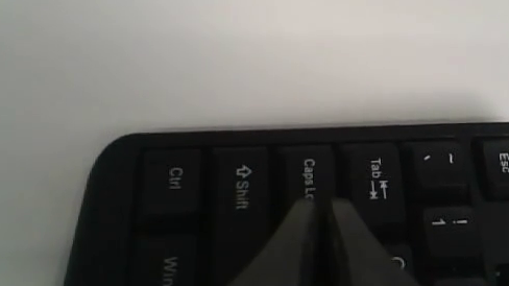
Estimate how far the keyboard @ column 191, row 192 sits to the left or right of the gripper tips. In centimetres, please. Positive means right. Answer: -4
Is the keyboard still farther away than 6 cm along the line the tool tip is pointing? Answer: no
